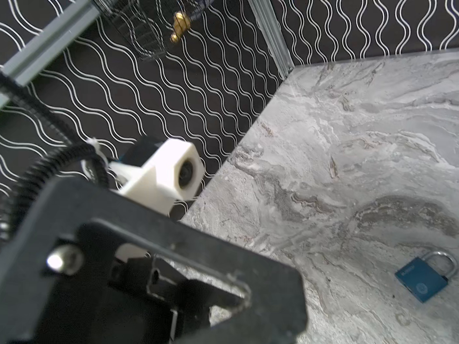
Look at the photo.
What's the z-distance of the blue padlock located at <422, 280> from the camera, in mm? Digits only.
253
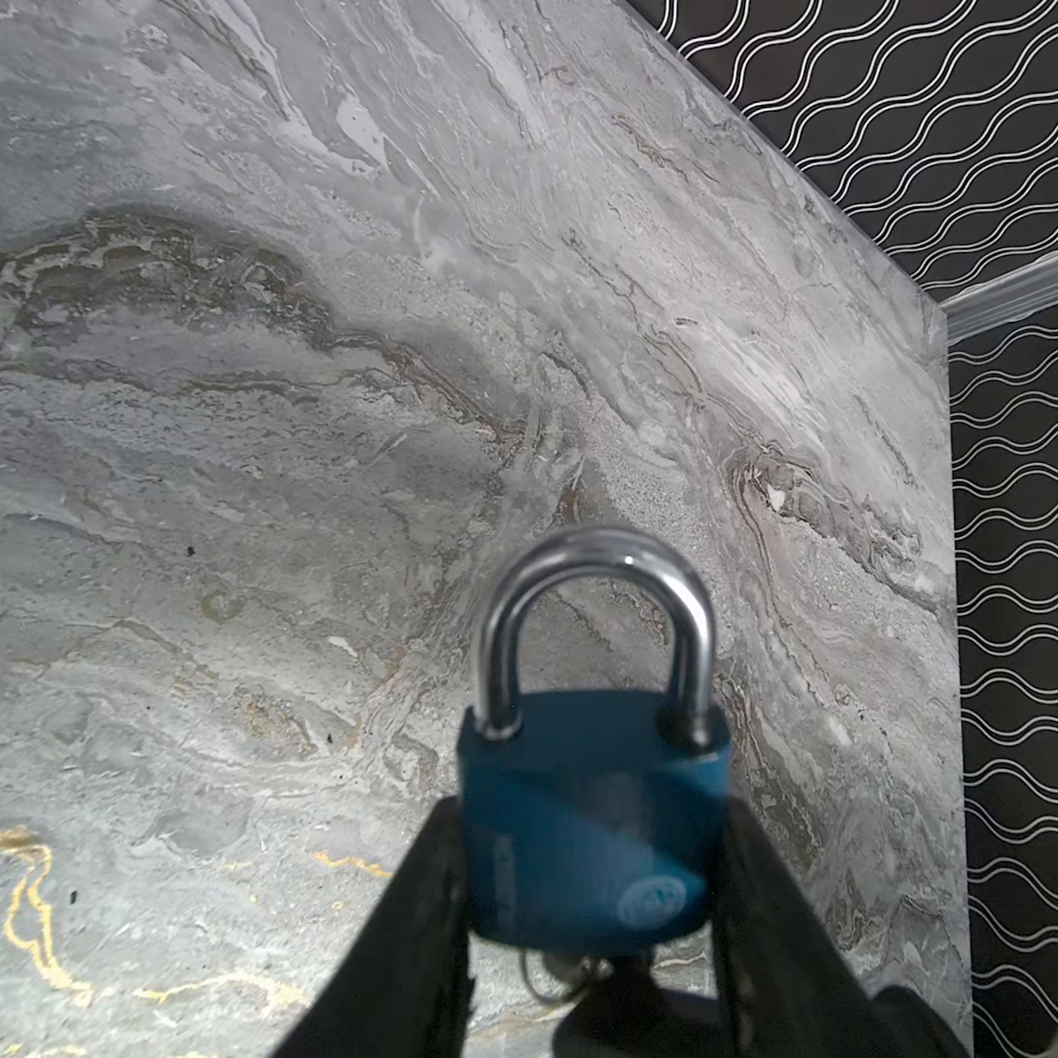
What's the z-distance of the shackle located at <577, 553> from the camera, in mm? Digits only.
79
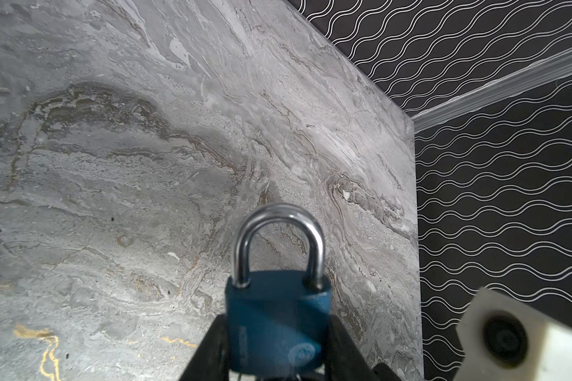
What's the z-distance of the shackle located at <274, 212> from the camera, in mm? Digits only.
82
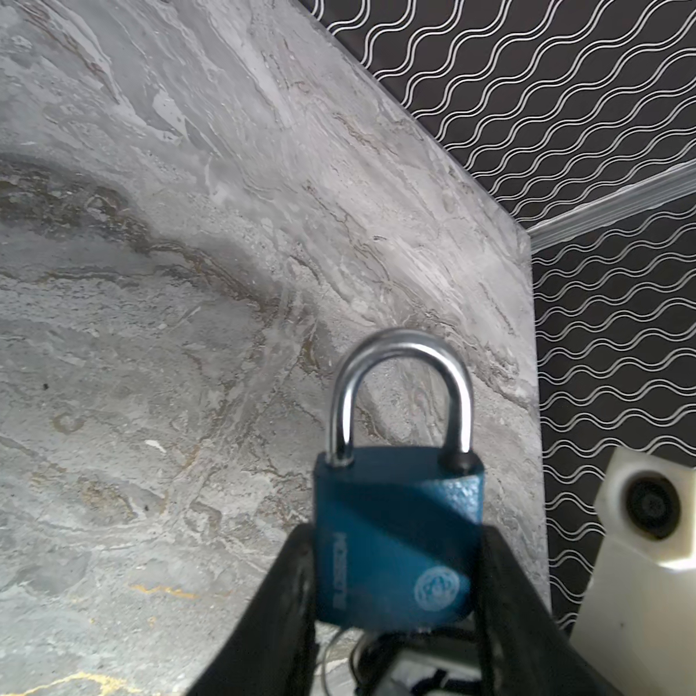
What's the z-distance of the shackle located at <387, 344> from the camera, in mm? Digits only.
83
